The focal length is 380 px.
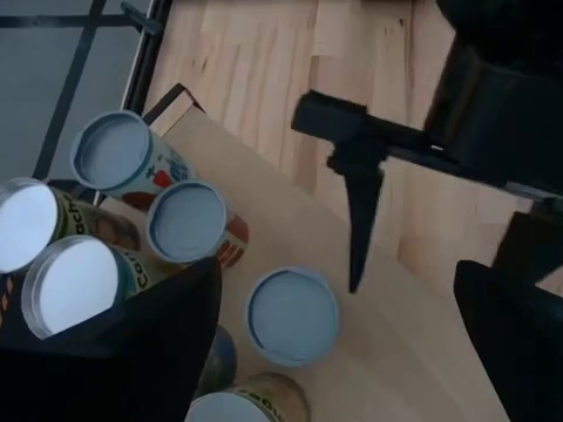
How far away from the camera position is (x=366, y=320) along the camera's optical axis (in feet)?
0.954

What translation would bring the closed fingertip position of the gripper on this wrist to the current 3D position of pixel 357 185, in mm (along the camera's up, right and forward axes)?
(32, 18, 77)

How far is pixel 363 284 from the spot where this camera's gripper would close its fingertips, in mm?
201

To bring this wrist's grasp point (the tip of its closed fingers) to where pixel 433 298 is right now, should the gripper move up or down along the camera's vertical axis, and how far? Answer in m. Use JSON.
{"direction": "down", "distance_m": 0.048}

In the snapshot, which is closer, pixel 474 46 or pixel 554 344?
pixel 554 344

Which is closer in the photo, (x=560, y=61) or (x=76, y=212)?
(x=560, y=61)

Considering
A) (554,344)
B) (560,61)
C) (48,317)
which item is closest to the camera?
(554,344)

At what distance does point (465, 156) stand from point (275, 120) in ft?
1.396

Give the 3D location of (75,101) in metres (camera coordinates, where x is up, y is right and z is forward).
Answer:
(0.492, -0.917, 1.773)

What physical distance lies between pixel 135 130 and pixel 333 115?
0.176 meters

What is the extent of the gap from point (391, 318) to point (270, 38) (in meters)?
0.458

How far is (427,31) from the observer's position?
20.42 inches

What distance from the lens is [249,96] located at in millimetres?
550

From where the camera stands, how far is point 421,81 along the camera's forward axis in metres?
0.498

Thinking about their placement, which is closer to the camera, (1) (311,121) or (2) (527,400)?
(2) (527,400)

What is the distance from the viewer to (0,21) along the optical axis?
80.46 inches

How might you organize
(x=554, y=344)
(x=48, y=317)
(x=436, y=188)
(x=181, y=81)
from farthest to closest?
(x=181, y=81)
(x=436, y=188)
(x=48, y=317)
(x=554, y=344)

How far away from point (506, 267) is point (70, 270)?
0.852 feet

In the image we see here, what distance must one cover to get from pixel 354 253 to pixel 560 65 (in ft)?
0.411

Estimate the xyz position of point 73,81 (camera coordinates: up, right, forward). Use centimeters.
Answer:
(59.5, -94.9, 181.5)

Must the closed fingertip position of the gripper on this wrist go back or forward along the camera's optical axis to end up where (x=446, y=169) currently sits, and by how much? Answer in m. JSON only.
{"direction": "forward", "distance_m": 0.078}

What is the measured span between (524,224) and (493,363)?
135 millimetres

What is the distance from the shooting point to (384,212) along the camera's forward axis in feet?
1.506

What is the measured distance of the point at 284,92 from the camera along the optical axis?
54.0cm

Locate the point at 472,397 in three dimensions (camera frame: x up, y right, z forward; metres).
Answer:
(-0.134, 0.137, 0.259)

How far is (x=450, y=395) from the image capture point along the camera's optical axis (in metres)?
0.263

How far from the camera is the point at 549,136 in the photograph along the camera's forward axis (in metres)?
0.113
